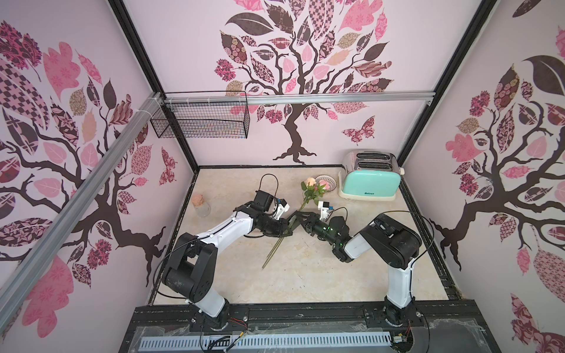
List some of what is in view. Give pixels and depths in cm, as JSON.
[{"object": "mint green toaster", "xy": [365, 179], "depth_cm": 100.6}, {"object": "glass jar with cork", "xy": [202, 209], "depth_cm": 98.8}]
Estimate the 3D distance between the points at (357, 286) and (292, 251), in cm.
28.7
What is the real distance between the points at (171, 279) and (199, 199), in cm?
53.2
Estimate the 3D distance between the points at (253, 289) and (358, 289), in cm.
40.5
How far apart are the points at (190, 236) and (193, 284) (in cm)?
10.1
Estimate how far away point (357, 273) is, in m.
0.86
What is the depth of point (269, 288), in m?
0.83
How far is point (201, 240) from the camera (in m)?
0.48
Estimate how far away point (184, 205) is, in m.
1.12
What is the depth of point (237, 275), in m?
0.86
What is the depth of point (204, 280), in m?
0.46
